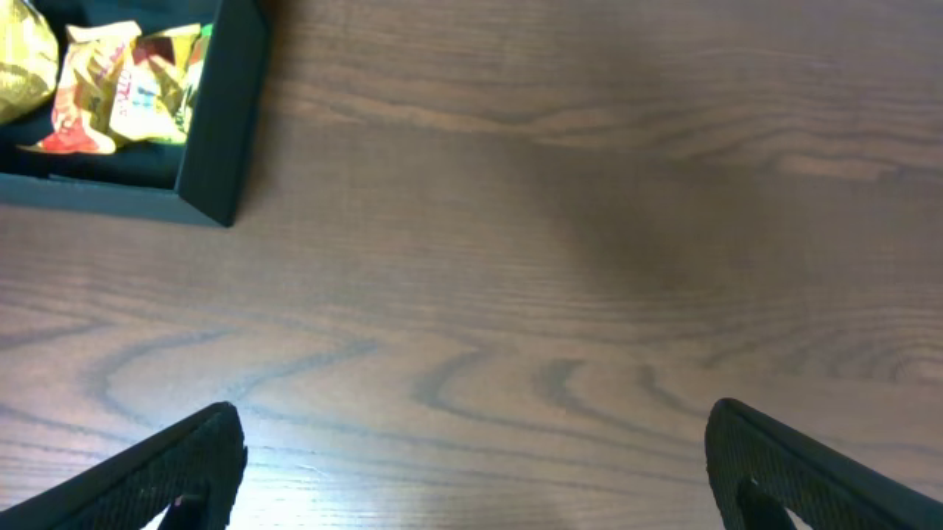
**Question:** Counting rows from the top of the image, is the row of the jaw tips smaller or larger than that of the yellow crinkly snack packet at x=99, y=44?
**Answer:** larger

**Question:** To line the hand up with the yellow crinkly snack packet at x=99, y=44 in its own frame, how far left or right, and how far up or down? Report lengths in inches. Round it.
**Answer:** left 11 / up 3

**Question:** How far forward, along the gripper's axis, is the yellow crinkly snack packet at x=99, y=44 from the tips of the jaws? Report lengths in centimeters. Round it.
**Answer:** 31

